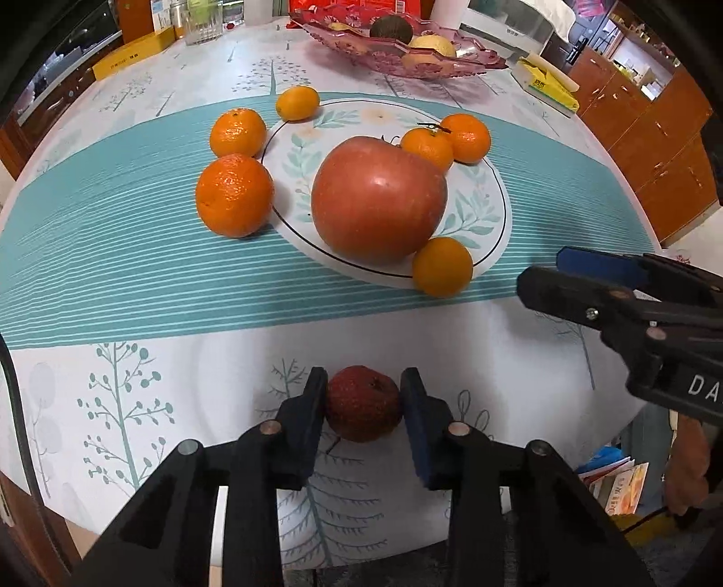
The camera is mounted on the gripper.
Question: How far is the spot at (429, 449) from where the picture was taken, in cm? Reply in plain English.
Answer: From where the picture was taken, the spot at (429, 449) is about 7.2 cm away.

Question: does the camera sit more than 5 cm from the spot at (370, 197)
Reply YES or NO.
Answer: YES

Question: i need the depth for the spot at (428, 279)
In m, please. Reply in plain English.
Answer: In camera coordinates, the spot at (428, 279) has a depth of 0.133 m.

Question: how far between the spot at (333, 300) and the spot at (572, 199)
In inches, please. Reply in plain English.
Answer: The spot at (333, 300) and the spot at (572, 199) are 11.7 in apart.

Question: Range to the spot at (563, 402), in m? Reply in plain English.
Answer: The spot at (563, 402) sits 0.147 m from the camera.

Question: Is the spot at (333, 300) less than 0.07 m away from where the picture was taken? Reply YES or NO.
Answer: NO

